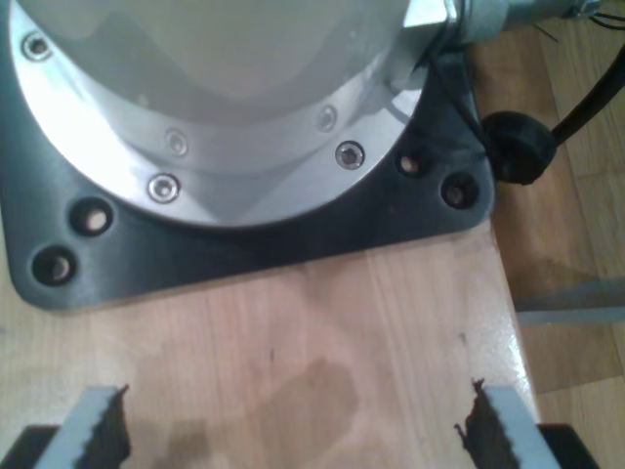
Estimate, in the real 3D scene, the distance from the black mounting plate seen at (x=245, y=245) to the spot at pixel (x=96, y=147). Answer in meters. About 0.048 m.
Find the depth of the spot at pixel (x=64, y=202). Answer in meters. About 0.175 m.
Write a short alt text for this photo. A round, shiny metal base bolted to a dark plate on a wooden surface, with gripper tips at the bottom edge.
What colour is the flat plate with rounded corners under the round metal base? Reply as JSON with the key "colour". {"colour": "black"}
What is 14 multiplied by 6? It is 84.
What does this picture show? It shows a close view from above of a silvery round machine base on a plate with holes, resting on a wooden tabletop with a dark cable to the right.
